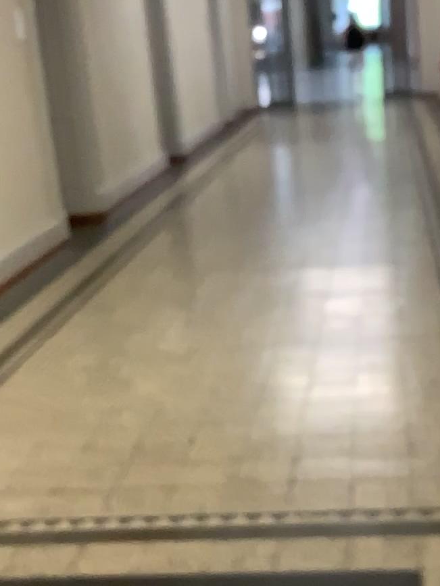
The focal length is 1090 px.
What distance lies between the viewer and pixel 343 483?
3.57 meters

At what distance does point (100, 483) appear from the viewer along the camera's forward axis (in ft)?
12.4

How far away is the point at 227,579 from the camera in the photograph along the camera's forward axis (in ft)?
9.92

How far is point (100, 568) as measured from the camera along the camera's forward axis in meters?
3.16
